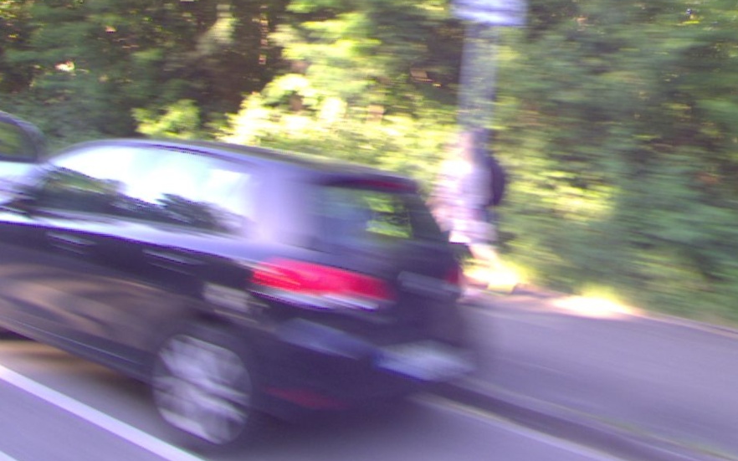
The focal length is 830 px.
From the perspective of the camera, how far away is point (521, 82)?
10.9 meters

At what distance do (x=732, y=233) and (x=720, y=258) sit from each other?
70 centimetres

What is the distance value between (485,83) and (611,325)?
15.4 feet

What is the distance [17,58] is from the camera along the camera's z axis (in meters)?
18.1

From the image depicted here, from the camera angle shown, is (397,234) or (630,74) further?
(630,74)

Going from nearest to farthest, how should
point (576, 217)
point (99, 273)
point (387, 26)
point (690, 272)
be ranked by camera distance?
1. point (99, 273)
2. point (690, 272)
3. point (576, 217)
4. point (387, 26)

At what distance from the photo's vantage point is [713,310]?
8.37 meters

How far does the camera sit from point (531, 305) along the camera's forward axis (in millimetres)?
8312

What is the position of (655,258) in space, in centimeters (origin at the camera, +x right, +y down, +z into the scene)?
(319, 32, 886)

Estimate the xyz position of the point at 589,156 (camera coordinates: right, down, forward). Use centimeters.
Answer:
(301, -97, 1091)

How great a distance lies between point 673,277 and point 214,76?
37.8 feet

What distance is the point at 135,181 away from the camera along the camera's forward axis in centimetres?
494

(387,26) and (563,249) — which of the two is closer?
(563,249)

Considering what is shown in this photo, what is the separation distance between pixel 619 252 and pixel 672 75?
2.50 meters

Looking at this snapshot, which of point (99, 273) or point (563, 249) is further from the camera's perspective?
point (563, 249)

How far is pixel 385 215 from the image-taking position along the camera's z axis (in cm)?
479

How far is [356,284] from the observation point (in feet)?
13.6

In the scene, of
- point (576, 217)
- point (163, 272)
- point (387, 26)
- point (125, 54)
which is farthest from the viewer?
point (125, 54)

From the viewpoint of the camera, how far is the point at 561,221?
10.6m

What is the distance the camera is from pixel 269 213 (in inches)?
173

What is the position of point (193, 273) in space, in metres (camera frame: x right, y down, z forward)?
(-0.84, 0.20, 4.35)

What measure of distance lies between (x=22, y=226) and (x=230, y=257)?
1.80 metres

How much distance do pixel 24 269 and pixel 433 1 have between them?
855 cm
